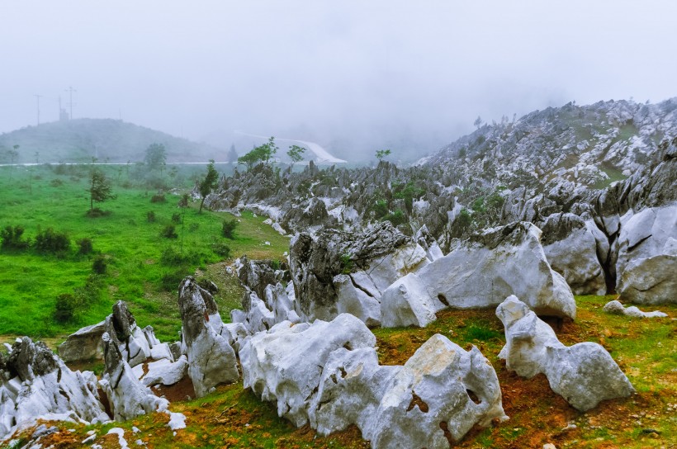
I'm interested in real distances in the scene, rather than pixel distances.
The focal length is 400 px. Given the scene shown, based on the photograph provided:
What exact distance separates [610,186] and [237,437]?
26885mm

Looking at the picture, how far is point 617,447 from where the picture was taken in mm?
7273

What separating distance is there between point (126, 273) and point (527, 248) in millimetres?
40846

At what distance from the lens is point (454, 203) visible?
261ft

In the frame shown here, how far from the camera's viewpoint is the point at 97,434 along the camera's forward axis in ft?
38.6

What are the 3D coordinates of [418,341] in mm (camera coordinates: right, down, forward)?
(2832, 4153, 14125)

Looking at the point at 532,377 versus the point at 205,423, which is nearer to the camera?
the point at 532,377

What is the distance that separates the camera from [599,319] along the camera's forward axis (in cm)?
1422

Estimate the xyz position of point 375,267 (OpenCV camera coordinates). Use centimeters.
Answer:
(196, 231, 2117)

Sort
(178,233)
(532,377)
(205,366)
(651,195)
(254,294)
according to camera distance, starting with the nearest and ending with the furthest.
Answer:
(532,377), (205,366), (651,195), (254,294), (178,233)

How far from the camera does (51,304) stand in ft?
109

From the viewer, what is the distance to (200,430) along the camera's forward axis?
12.0m

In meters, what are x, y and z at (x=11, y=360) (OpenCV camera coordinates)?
(-13.25, 5.51, 16.12)

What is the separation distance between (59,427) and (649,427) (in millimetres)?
15742

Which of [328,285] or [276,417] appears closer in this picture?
[276,417]

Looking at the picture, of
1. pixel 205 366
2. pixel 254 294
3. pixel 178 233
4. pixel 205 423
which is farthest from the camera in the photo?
pixel 178 233

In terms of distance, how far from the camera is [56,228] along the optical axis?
58188mm

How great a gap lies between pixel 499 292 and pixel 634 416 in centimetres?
772

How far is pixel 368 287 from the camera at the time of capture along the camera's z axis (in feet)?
67.3

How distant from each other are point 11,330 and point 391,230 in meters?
28.3

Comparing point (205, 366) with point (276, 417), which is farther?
point (205, 366)

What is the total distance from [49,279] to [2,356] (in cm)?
2701

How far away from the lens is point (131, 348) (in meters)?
22.1
